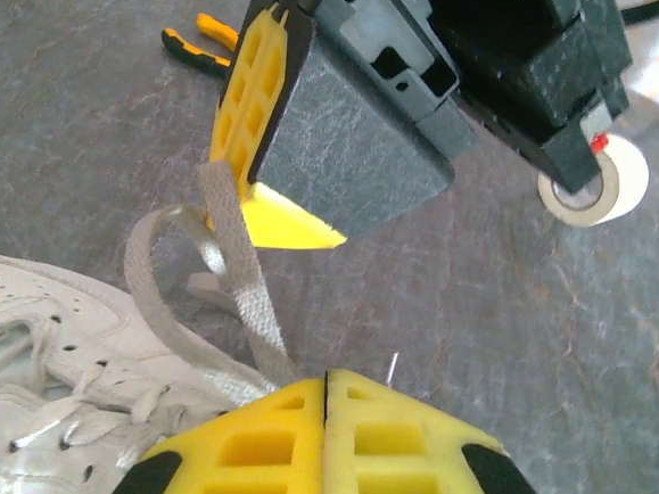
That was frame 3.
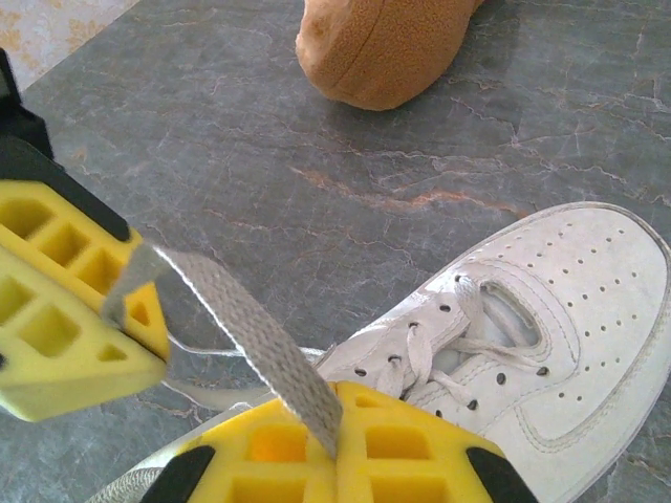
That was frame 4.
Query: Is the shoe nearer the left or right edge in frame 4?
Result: Right
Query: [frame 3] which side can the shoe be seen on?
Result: Left
